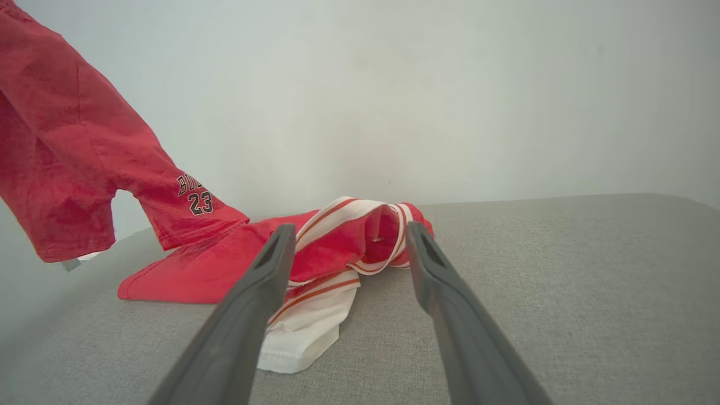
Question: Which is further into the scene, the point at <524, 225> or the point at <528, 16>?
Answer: point at <528, 16>

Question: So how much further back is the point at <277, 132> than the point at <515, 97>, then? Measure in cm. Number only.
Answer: 14.5

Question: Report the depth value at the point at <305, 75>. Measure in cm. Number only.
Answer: 58.1

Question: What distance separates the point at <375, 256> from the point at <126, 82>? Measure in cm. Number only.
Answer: 84.4

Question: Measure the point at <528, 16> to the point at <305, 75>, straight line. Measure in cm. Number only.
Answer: 42.3

